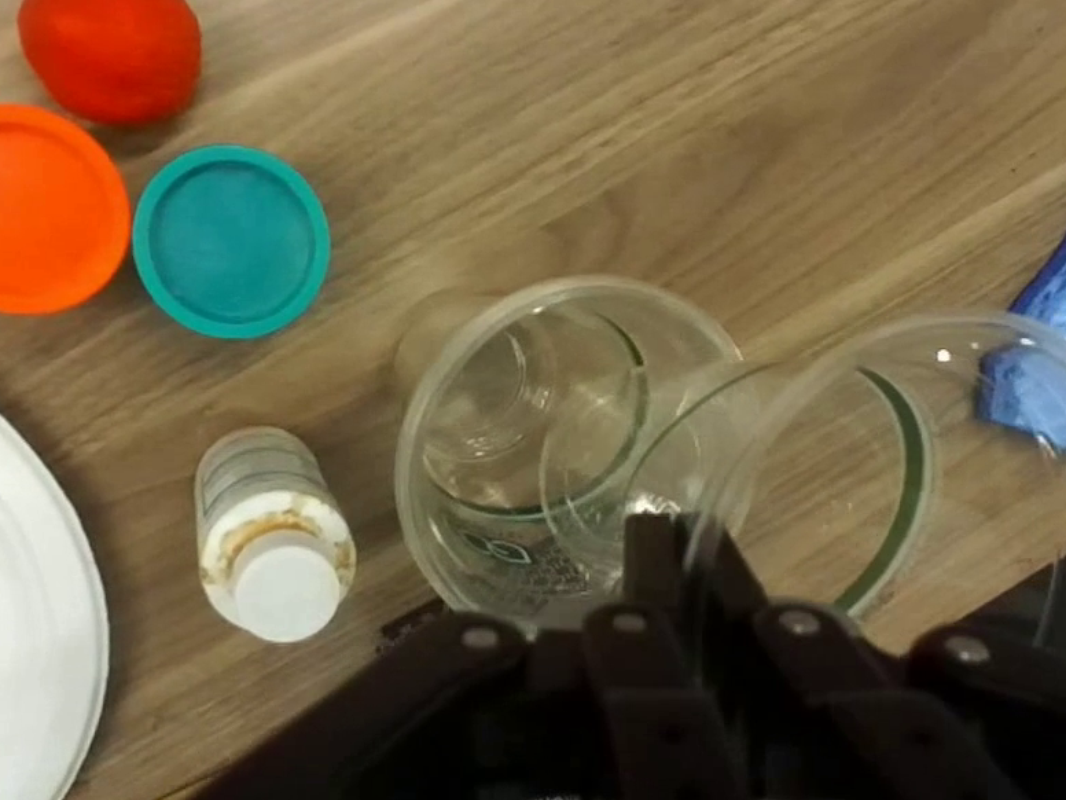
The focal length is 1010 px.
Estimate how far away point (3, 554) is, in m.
0.32
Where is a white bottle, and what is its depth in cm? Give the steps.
Pixel: (271, 528)
Endpoints: (199, 539), (348, 529)
Apparent size = sqrt((348 - 199)^2 + (539 - 529)^2) = 149 px
True size ≈ 3.9 cm
Depth = focal length * true size / apparent size = 1010 * 3.9 / 149 = 26.4 cm
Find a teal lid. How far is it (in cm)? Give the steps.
Pixel: (228, 219)
Endpoints: (133, 241), (329, 241)
Apparent size = 329 - 133 = 196 px
True size ≈ 5.0 cm
Depth = focal length * true size / apparent size = 1010 * 5.0 / 196 = 25.8 cm
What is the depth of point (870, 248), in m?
0.38
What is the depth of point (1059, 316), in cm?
39.2
